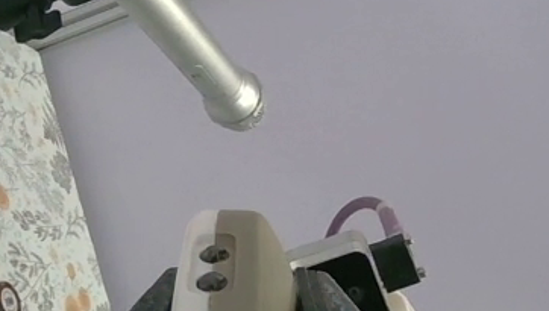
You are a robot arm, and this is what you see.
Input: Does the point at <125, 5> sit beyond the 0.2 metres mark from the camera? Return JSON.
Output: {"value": true}
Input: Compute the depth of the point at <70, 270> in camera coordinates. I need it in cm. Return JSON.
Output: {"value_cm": 75.6}
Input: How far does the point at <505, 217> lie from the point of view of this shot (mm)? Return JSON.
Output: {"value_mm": 815}
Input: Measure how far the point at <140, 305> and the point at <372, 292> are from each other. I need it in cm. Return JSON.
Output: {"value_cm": 18.0}
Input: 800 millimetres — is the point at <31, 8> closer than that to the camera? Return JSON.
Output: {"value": true}
